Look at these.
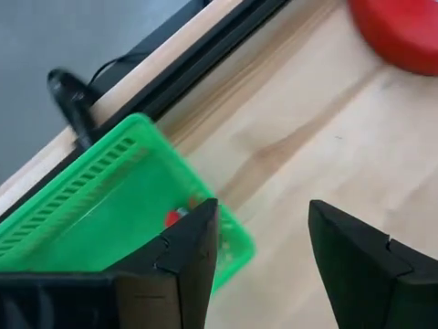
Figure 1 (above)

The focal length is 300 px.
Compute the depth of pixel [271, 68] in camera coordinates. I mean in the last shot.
0.242m

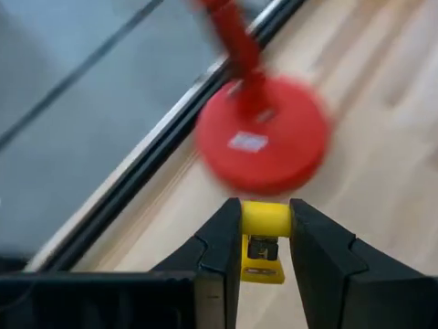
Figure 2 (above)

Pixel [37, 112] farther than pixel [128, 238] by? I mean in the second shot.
1.294m

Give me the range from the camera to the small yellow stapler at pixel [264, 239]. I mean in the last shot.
0.101m

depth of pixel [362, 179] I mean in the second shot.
0.298m

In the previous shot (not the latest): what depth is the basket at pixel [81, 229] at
0.233m

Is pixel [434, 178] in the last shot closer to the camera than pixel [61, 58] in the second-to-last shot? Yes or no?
Yes

